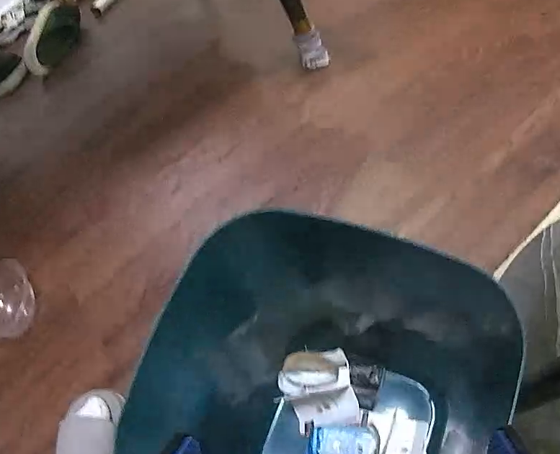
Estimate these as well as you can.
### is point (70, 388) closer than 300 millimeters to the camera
no

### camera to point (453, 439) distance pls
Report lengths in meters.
0.40 meters

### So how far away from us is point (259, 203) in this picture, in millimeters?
655 millimeters

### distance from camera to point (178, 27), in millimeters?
971 millimeters

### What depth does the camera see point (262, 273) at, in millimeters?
359 millimeters

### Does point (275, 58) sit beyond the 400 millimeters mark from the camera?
yes

